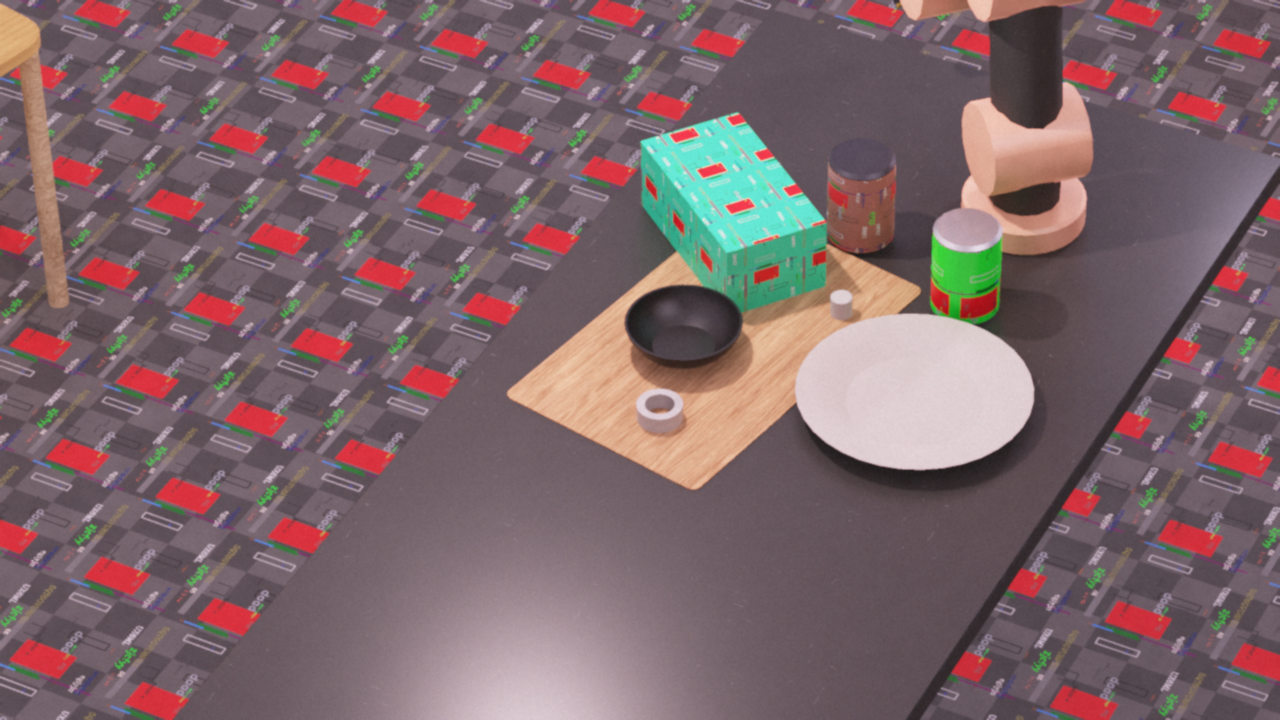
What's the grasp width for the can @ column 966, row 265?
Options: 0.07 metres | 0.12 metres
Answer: 0.07 metres
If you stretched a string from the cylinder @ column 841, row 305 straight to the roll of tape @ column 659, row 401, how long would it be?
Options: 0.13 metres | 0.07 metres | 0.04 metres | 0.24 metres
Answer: 0.24 metres
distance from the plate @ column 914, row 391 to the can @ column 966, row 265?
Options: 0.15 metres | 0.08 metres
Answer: 0.15 metres
